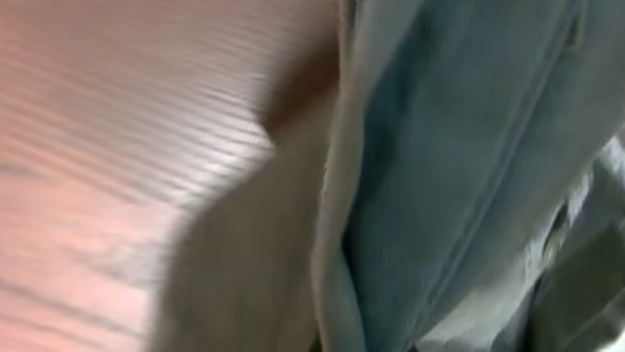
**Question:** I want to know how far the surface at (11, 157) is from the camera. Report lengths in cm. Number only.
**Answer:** 30.3

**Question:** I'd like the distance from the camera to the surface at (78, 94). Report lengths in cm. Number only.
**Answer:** 29.1

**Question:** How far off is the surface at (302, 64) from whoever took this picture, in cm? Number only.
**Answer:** 27.9

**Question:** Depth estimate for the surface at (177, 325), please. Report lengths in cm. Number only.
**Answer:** 32.7

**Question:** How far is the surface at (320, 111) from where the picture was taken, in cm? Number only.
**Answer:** 28.4

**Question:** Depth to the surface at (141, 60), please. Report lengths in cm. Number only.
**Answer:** 28.3

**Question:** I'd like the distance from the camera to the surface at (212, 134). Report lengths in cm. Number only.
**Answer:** 29.2

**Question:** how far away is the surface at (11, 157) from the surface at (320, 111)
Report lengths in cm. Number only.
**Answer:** 15.5

